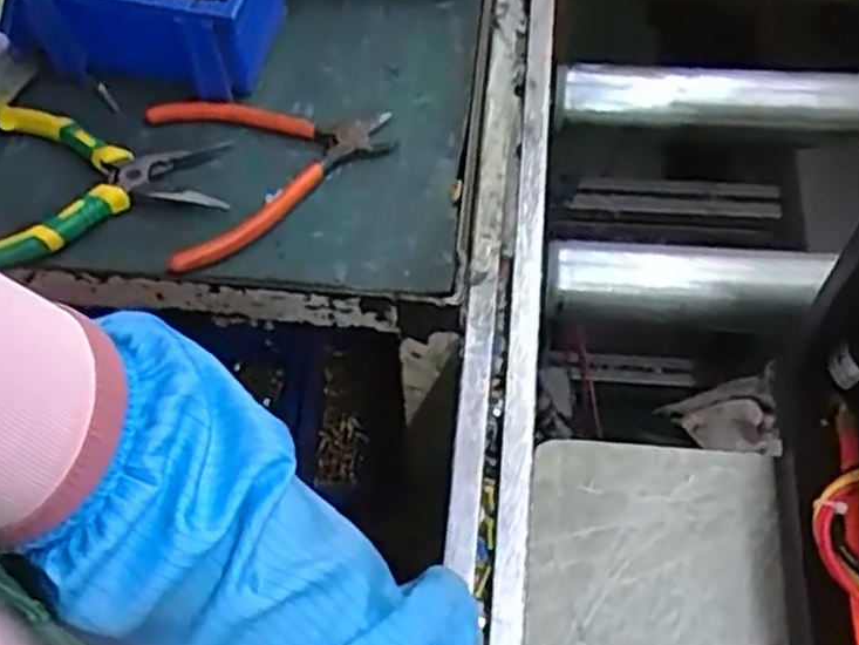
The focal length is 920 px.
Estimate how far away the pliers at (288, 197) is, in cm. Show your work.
Edge pixels: (144, 120), (391, 120)
Actual size across the line of sight ≈ 14.4 cm
Apparent size = 391 - 144 = 247 px
Distance = focal length × actual size / apparent size = 920 × 14.4 / 247 = 53.6 cm
